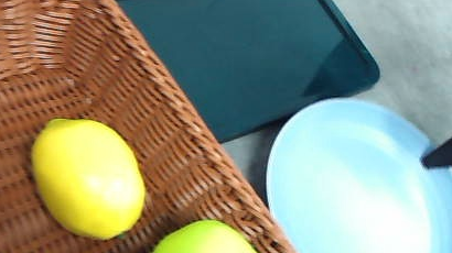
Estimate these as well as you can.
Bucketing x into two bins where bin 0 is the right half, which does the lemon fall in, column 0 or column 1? column 1
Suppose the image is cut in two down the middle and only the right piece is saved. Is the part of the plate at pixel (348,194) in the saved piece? yes
